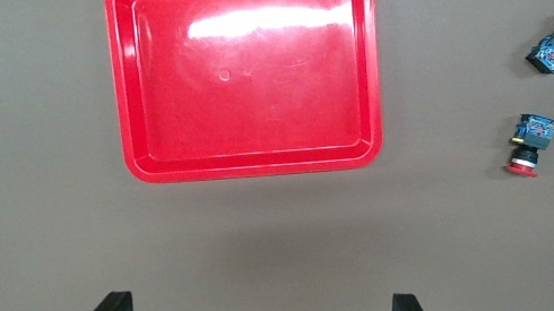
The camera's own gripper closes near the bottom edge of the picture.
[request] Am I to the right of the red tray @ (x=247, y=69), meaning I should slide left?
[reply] Yes
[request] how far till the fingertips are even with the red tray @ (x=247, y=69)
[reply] 16 in or so.
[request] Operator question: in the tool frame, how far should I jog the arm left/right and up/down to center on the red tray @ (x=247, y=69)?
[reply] It's 2 in left and 4 in up in the gripper's frame.
